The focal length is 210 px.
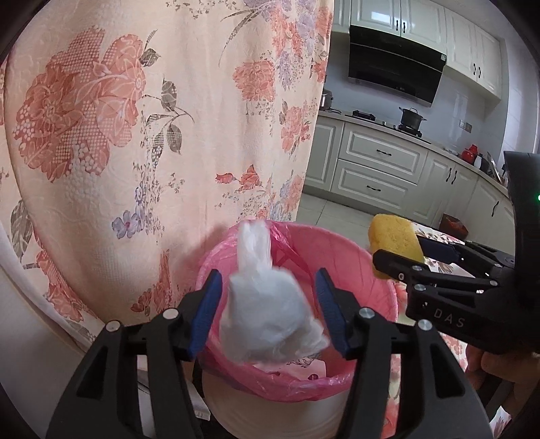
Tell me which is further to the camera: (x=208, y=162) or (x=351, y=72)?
(x=351, y=72)

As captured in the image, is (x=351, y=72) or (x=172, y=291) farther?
(x=351, y=72)

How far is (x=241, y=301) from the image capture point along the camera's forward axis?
0.12 m

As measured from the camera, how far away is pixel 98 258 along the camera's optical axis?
10.6 cm

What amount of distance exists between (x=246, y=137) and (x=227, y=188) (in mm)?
79

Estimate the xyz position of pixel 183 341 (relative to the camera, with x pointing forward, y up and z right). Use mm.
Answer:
(65, -45, -32)

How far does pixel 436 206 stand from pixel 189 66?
6.486 feet

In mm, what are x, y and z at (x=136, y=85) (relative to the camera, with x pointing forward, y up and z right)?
(96, 92, -89)

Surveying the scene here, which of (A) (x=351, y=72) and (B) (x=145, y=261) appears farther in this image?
(A) (x=351, y=72)

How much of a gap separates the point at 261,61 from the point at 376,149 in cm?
154.4

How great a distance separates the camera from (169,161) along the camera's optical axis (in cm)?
18.3

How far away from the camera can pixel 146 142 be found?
0.14 metres

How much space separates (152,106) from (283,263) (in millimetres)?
299

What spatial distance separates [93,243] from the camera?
0.10 metres

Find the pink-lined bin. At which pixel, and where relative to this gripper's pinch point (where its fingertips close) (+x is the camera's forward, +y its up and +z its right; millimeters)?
(355,257), offset (155, -16, 127)

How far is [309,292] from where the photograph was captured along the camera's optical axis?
358mm

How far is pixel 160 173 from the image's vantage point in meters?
0.17

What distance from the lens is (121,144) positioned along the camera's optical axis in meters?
0.10
